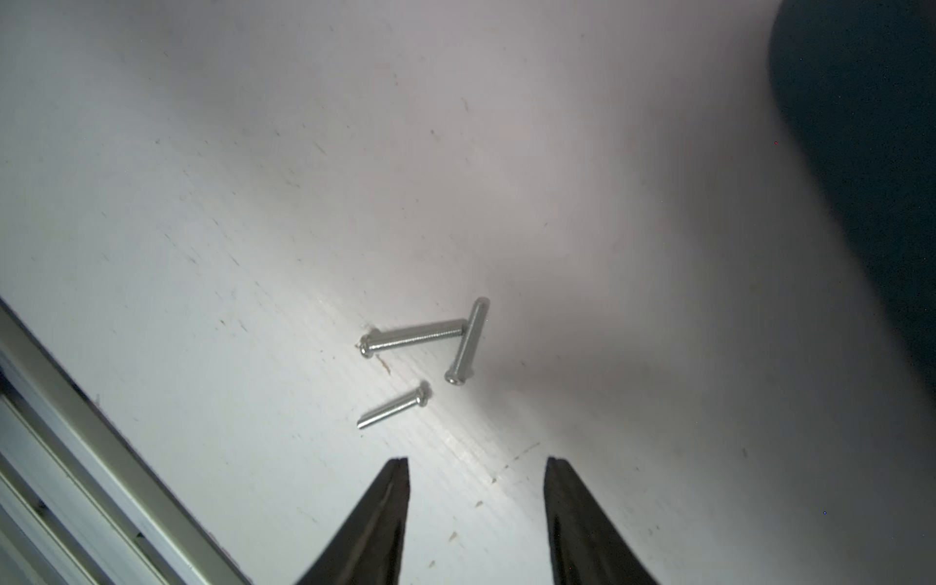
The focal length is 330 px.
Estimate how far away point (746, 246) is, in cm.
12.8
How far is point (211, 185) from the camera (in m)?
0.145
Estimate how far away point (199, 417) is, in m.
0.152
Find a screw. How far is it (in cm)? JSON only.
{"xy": [417, 397], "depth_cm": 14.0}
